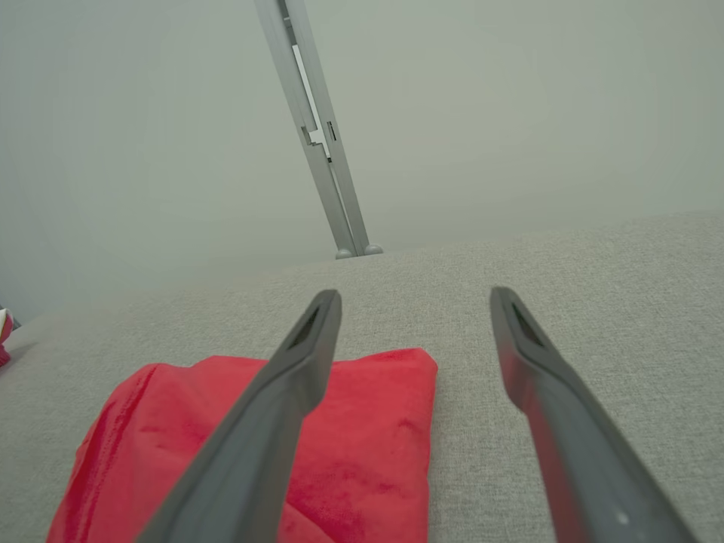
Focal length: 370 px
> For this image, determine the depth of the spot at pixel (666,464). Tell me briefly.
The spot at pixel (666,464) sits 17cm from the camera.
> Taking 10cm as the threshold, is the spot at pixel (236,428) beyond it from the camera?
No.
> The spot at pixel (456,292) and the spot at pixel (78,216): which one is nearer to the camera? Answer in a sentence.
Of the spot at pixel (456,292) and the spot at pixel (78,216), the lower depth value goes to the spot at pixel (456,292).
> Measure the spot at pixel (456,292) to the spot at pixel (643,75), straight line. Answer in a sentence.
Between the spot at pixel (456,292) and the spot at pixel (643,75), the distance is 58cm.
> Estimate the distance between the camera and the spot at pixel (643,75). Answer in a sentence.
The spot at pixel (643,75) lies at roughly 57cm from the camera.
